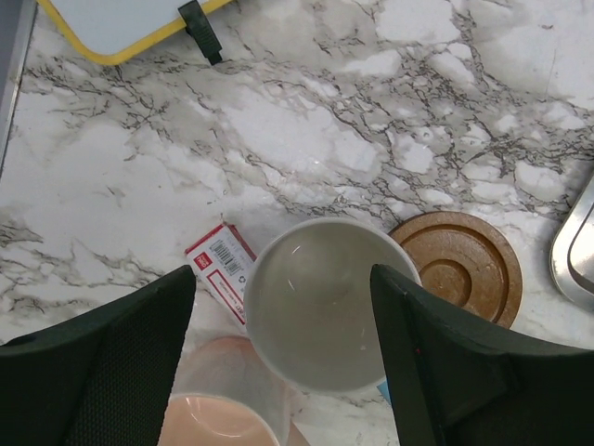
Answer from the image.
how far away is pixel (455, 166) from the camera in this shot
Roughly 0.261 m

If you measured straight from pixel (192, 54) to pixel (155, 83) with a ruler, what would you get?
Roughly 0.034 m

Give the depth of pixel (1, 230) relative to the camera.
Roughly 0.269 m

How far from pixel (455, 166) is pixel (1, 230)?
Roughly 0.338 m

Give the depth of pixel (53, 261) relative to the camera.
Roughly 0.269 m

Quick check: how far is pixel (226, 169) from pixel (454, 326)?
Roughly 0.212 m

